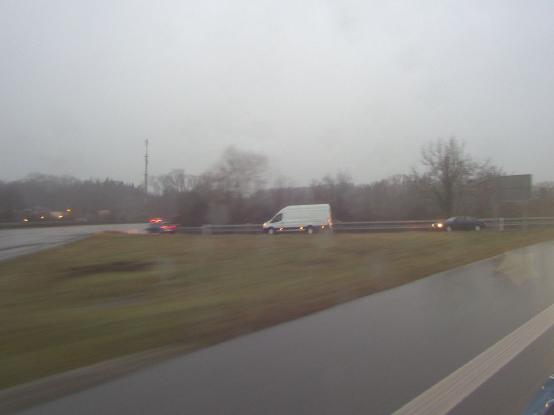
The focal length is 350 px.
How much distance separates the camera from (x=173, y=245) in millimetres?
18072

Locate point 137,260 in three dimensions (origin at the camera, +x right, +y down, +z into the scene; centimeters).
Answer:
(-495, 183, 1252)

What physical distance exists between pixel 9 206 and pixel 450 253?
57444 mm

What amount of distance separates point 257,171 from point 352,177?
39.4ft

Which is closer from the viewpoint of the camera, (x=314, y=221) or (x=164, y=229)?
(x=314, y=221)

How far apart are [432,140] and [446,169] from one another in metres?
4.05

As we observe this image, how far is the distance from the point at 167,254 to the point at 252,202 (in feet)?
102

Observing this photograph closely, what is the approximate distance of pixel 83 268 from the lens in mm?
10531

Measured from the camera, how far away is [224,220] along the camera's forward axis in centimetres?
4584

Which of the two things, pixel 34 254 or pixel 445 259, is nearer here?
pixel 445 259

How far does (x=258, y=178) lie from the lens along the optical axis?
46628 mm

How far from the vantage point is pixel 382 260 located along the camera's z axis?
11.0 metres

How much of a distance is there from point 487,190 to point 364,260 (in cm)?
3859

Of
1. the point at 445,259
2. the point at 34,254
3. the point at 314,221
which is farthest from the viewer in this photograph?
the point at 314,221

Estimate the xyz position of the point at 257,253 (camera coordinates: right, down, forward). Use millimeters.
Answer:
(-681, 1584, 12454)

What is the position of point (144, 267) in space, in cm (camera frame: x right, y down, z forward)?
(-390, 171, 1033)

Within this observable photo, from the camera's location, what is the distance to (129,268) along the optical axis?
9769 mm

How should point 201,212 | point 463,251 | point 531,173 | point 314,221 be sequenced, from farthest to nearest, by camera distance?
1. point 201,212
2. point 314,221
3. point 531,173
4. point 463,251

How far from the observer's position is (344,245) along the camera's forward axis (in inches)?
592

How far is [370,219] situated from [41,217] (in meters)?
51.0

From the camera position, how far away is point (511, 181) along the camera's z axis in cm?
2448

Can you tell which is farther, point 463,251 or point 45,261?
point 45,261

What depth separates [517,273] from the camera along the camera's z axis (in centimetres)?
796
